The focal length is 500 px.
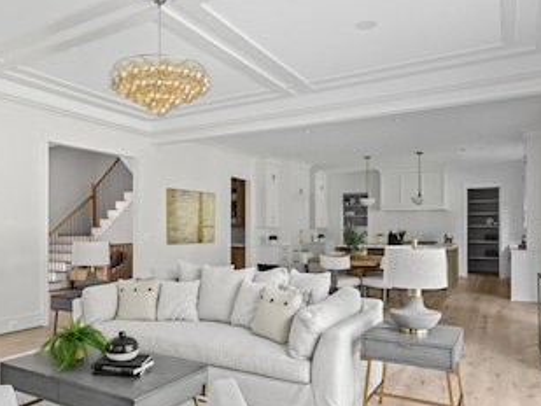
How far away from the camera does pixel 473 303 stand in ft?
26.0

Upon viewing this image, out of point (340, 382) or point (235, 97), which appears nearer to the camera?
point (340, 382)

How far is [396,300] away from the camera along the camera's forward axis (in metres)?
8.66

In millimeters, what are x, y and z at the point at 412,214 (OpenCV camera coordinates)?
(3292, 305, 12317)

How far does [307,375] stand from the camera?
9.75 feet

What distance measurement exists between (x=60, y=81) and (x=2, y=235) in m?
1.79

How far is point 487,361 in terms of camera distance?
464 cm

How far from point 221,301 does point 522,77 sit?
136 inches

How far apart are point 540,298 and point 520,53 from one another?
3661 mm

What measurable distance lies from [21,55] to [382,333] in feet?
12.6

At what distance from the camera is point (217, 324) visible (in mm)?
3786

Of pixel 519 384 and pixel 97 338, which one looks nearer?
pixel 97 338

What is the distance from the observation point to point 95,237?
29.2 feet

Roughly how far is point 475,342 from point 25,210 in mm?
5084

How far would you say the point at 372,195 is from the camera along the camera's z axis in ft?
41.5

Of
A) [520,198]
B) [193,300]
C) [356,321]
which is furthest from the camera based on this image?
[520,198]

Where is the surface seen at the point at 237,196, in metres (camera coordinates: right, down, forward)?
(-0.72, -0.11, 10.00)

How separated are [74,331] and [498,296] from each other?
7684 mm

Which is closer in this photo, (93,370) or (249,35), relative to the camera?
(93,370)

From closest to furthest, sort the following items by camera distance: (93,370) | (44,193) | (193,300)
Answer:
1. (93,370)
2. (193,300)
3. (44,193)

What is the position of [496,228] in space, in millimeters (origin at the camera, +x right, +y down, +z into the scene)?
(5057, 617, 12002)

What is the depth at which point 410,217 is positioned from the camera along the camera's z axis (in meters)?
12.3

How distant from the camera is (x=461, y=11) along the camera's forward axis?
3865mm
